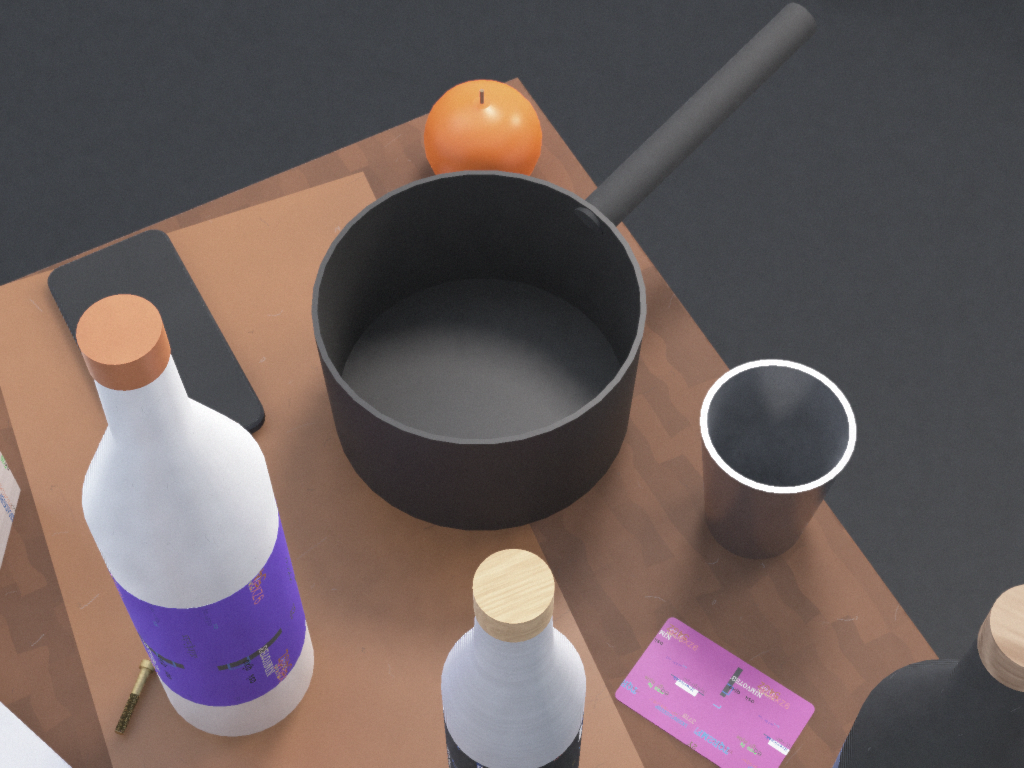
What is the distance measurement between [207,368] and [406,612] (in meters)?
0.18

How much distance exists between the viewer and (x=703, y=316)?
81.07 inches

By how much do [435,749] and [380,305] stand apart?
26.0cm

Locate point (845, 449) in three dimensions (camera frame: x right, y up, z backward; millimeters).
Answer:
(161, -32, -802)

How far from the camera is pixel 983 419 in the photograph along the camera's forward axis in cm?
197.9

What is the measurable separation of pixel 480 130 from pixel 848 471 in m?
1.10

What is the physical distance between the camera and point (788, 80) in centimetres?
226.8

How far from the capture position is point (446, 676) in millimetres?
681

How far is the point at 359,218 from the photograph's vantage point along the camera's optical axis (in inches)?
34.28

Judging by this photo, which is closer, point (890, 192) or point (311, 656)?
point (311, 656)

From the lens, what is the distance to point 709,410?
2.675 ft

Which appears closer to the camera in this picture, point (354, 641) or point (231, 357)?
point (354, 641)

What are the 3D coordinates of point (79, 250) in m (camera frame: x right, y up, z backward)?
(-0.550, 0.170, -2.114)

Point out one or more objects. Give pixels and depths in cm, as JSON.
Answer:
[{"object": "bolt", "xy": [134, 695], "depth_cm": 82.4}, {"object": "bottle", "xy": [190, 533], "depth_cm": 65.3}]

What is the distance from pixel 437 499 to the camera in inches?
33.60

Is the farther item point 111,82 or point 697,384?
point 111,82

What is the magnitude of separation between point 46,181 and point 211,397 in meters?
1.36

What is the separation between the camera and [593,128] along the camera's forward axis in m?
2.22
